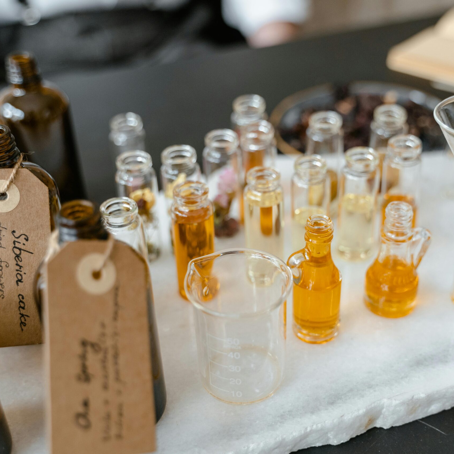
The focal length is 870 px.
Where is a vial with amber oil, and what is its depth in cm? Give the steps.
Position in the image: (316, 284)
Opposite edges: (315, 342), (316, 214)
Apparent size = √((316 − 315)² + (342 − 214)²) = 128 px
Physical size ≈ 5.8 cm
Distance from the camera = focal length × physical size ÷ apparent size = 870 × 5.8 ÷ 128 = 39.4 cm
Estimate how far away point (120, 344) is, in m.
0.324
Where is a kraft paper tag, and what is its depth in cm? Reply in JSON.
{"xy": [1, 253], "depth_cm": 37.2}
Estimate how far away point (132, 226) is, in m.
0.391
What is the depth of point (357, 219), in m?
0.468
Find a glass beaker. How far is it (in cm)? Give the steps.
Position in the image: (238, 323)
Opposite edges: (233, 250), (245, 402)
Apparent size = √((245 − 233)² + (402 − 250)²) = 152 px
Physical size ≈ 6.8 cm
Distance from the camera = focal length × physical size ÷ apparent size = 870 × 6.8 ÷ 152 = 38.9 cm
